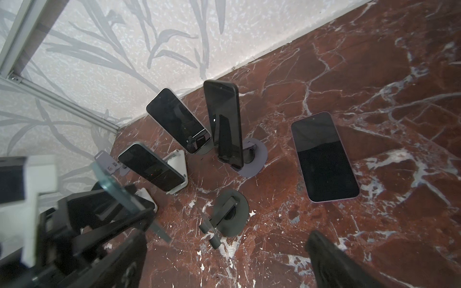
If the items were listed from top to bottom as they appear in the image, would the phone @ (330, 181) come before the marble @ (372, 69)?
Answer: No.
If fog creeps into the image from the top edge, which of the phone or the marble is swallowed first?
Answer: The marble.
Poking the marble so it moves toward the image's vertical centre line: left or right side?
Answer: Right.
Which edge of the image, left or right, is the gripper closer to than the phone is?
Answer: Left.
